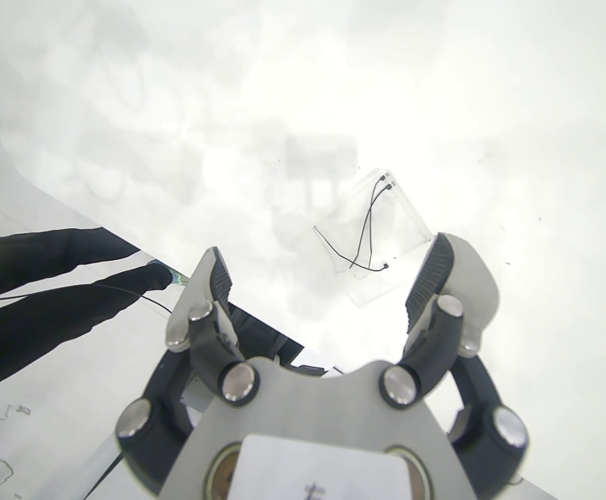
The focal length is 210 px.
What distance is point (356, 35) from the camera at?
0.166 m, roughly.
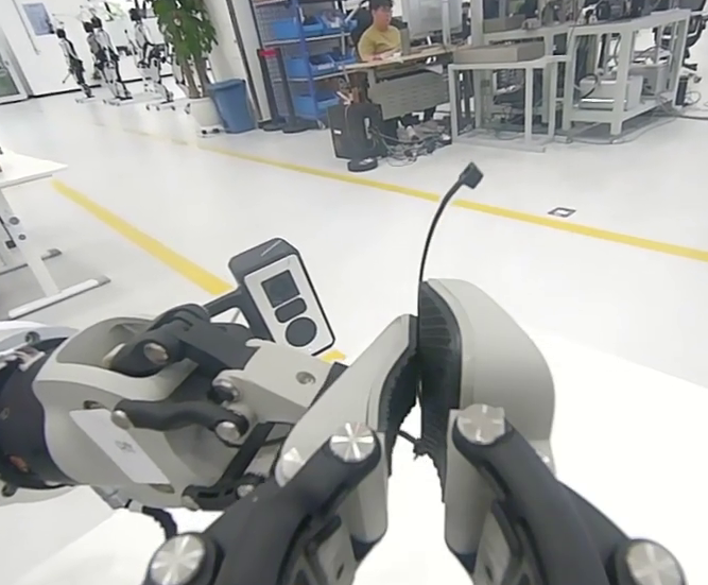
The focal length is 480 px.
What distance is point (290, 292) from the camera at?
0.266 m, roughly.
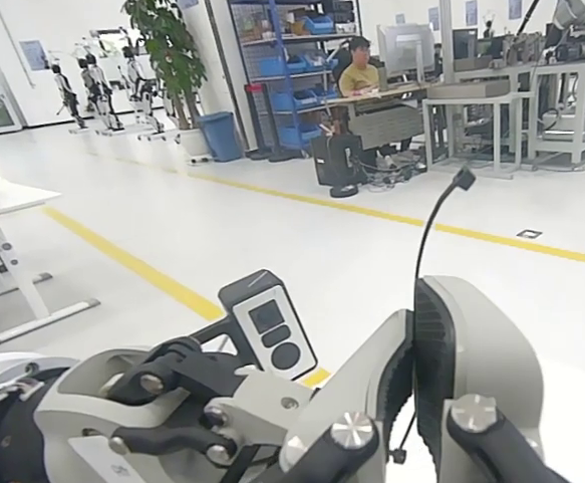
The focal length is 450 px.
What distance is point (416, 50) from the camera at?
4.133 m, roughly.
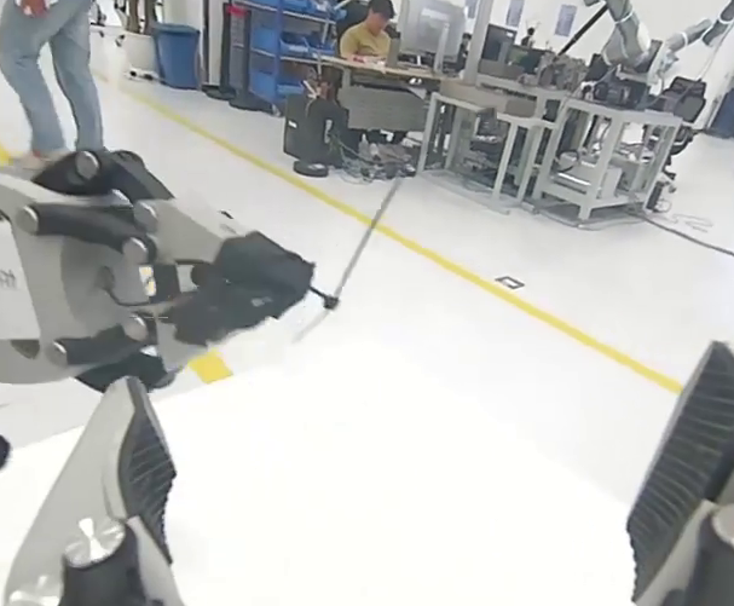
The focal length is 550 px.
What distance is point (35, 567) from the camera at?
0.077 m, roughly.
